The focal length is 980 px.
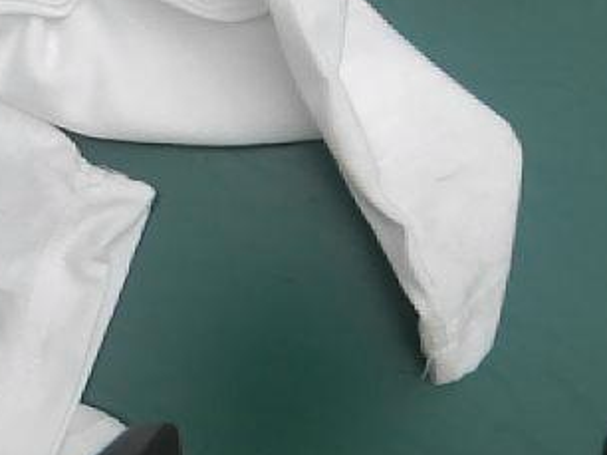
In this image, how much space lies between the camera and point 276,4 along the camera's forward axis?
314mm

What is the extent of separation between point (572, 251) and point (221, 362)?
12.4 cm

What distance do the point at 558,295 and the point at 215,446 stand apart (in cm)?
12.5

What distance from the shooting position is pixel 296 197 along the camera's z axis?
1.074ft

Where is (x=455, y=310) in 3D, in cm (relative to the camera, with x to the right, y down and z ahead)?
(4.9, 2.7, 31.3)

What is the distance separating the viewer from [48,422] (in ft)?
0.991

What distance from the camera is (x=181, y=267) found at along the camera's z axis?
0.325 m

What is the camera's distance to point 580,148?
33.1cm

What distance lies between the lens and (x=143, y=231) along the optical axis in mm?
325

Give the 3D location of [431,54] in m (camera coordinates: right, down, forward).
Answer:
(0.044, -0.059, 0.331)

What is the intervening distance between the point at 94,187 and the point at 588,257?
0.541 feet

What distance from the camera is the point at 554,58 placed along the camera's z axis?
0.333m

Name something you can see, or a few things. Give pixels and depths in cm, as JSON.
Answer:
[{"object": "loose sleeve", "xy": [431, 189], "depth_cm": 31.2}]

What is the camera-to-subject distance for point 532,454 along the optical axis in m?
0.323

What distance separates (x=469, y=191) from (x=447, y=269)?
0.027 metres
